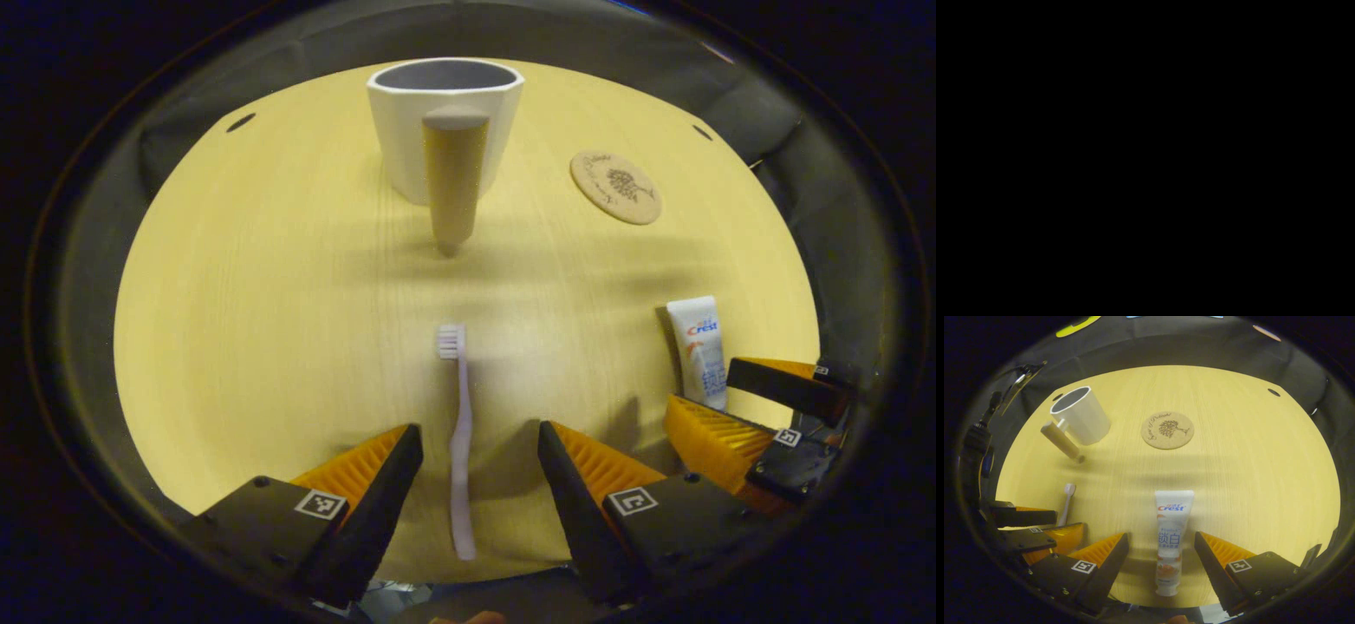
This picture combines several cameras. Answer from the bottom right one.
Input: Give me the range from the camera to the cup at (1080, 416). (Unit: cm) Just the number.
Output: 16.6
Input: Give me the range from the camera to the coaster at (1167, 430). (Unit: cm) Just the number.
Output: 22.1
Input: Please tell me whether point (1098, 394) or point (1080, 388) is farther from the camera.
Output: point (1098, 394)
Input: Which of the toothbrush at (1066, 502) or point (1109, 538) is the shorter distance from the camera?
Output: point (1109, 538)
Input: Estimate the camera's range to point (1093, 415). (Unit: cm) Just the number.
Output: 18.5
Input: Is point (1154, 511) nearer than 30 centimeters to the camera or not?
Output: yes
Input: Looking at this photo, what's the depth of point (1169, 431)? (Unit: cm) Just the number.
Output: 21.9
